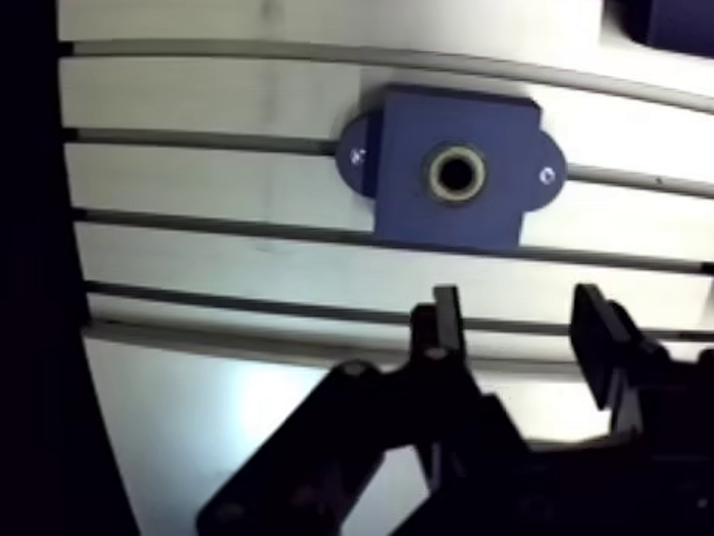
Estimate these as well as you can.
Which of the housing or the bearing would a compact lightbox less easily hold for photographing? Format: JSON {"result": "the housing"}
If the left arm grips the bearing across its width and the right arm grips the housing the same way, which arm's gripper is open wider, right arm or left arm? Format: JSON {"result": "right arm"}
